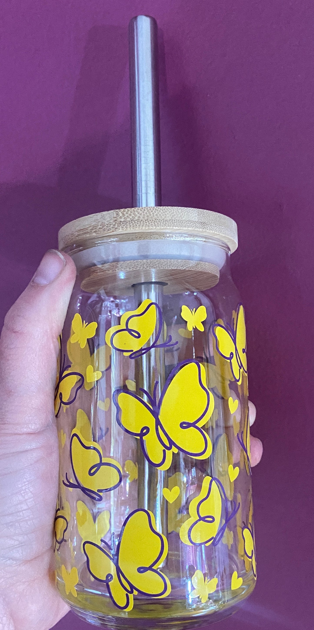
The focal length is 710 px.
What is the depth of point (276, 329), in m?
0.313
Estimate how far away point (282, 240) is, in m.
0.311
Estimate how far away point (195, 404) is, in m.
0.259
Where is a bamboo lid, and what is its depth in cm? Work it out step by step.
Pixel: (150, 225)
Edges: (62, 227), (235, 224)
Span in the image = √((235 − 62)² + (227 − 224)²) = 173 px
Actual span ≈ 6.3 cm
Depth = focal length × actual span ÷ span in the image = 710 × 6.3 ÷ 173 = 25.9 cm
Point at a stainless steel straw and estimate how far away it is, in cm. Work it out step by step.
Pixel: (148, 196)
Edges: (144, 15), (159, 529)
Span in the image = √((159 − 144)² + (529 − 15)²) = 514 px
Actual span ≈ 21.2 cm
Depth = focal length × actual span ÷ span in the image = 710 × 21.2 ÷ 514 = 29.3 cm
